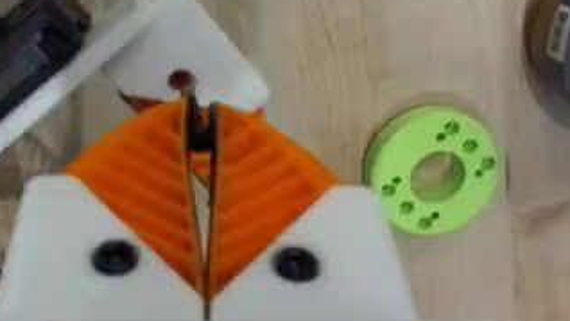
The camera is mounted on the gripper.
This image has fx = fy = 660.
(1) What's the range from the camera to pixel (422, 108)?
A) 23 centimetres
B) 44 centimetres
Solution: B
(2) Looking at this photo, would you say pixel (69, 262) is nearer to the camera than pixel (86, 106)?
A) No
B) Yes
Solution: B
(3) Is distance camera to pixel (300, 180) smaller than 39 centimetres?
A) No
B) Yes
Solution: B
(4) Estimate the camera's range to pixel (569, 262).
A) 17 centimetres
B) 36 centimetres
C) 25 centimetres
D) 53 centimetres
Solution: D
(5) Along the viewing direction, how far away is pixel (194, 286)?
A) 47 centimetres
B) 26 centimetres
C) 14 centimetres
Solution: C
(6) What depth does the camera see pixel (92, 124) at?
A) 41 centimetres
B) 19 centimetres
Solution: A
